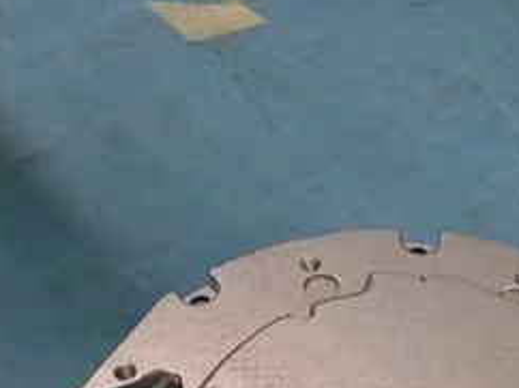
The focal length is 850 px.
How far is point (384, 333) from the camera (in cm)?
10.8
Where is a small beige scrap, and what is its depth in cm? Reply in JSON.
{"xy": [230, 13], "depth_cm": 24.9}
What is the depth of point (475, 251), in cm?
12.4
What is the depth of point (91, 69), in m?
0.226
